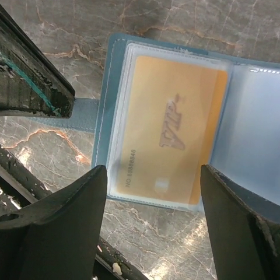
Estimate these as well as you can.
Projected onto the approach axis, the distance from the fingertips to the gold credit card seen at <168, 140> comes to 1.7 centimetres.
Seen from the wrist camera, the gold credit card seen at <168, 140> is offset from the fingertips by 0.9 centimetres right.
